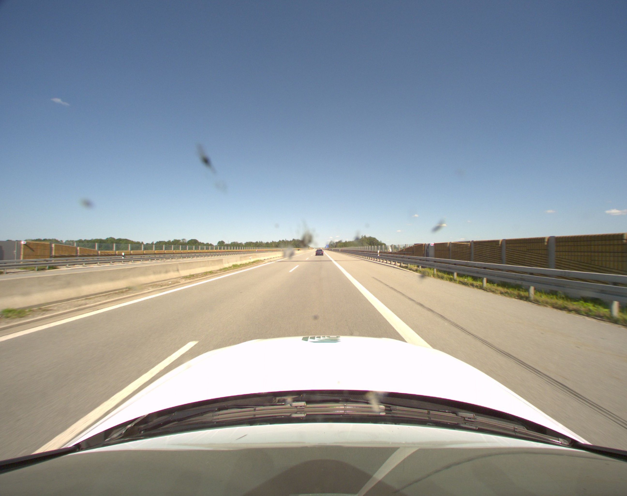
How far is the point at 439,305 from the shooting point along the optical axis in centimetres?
606

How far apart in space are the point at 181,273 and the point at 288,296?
8228 millimetres

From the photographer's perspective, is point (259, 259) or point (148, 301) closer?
point (148, 301)

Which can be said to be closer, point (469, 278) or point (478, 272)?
point (478, 272)

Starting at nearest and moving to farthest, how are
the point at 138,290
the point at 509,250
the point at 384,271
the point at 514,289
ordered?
1. the point at 514,289
2. the point at 138,290
3. the point at 509,250
4. the point at 384,271

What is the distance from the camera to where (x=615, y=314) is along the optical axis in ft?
17.4

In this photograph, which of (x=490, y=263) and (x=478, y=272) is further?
(x=490, y=263)

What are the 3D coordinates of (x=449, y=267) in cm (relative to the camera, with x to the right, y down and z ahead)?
(627, 101, 1119)

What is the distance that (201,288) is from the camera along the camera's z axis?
9.43 metres

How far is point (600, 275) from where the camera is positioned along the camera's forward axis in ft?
17.5

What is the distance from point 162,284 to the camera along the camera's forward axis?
1039 cm

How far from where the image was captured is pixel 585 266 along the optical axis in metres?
6.74

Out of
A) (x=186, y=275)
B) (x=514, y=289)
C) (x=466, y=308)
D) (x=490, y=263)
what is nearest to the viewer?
(x=466, y=308)

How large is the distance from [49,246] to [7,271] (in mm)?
3817

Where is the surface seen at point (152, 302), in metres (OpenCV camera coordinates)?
(-4.94, 1.65, 7.02)

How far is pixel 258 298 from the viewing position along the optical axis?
7358 millimetres

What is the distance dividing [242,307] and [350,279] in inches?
245

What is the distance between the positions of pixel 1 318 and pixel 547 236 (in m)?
15.1

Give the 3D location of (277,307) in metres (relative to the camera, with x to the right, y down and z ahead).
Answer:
(-1.06, 1.58, 6.15)

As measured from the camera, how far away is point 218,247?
169 ft

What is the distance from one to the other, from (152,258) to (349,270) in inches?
1041

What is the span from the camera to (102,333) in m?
4.41

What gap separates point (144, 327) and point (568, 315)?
8.95m
